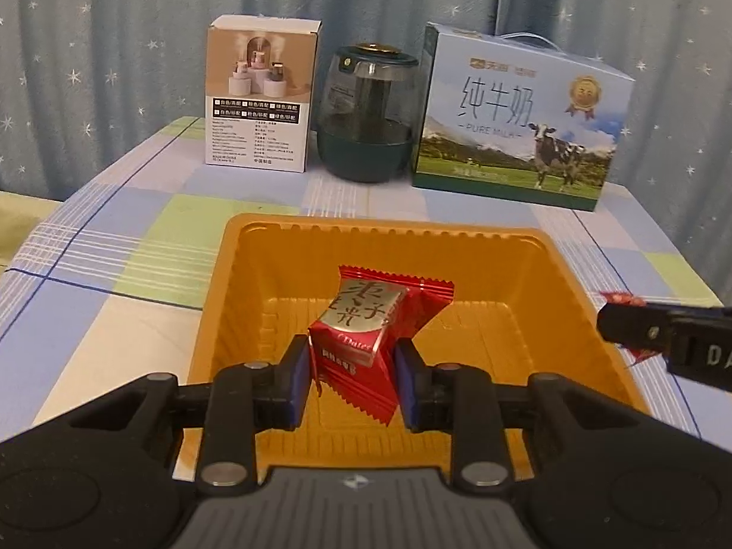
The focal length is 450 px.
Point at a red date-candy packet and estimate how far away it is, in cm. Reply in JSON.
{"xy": [361, 338], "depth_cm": 13.7}
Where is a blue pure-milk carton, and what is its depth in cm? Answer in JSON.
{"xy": [522, 124], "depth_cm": 51.4}
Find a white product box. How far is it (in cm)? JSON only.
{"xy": [262, 94], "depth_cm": 50.8}
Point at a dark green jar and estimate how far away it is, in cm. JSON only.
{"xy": [367, 118], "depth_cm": 51.0}
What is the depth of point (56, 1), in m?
0.609
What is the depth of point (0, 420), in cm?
21.5
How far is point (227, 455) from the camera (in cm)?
6.5
